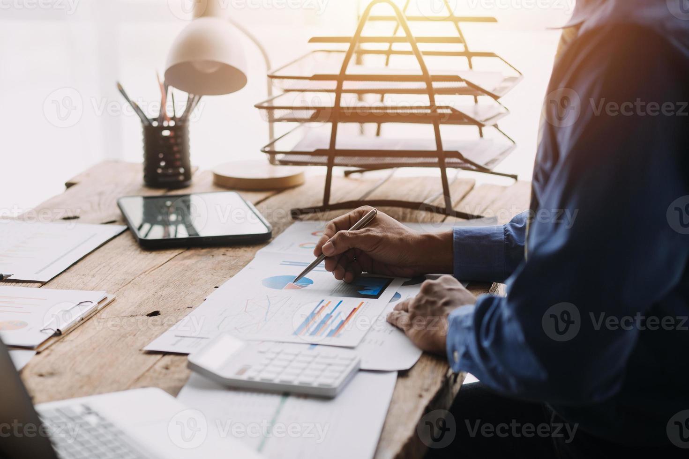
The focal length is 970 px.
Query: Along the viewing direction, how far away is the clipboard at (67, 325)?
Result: 93.5cm.
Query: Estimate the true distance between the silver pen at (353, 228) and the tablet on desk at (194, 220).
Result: 24.9cm.
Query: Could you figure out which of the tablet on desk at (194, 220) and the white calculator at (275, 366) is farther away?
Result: The tablet on desk.
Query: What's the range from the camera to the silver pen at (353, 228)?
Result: 110.1cm.
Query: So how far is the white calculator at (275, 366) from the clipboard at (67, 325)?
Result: 22.3cm.
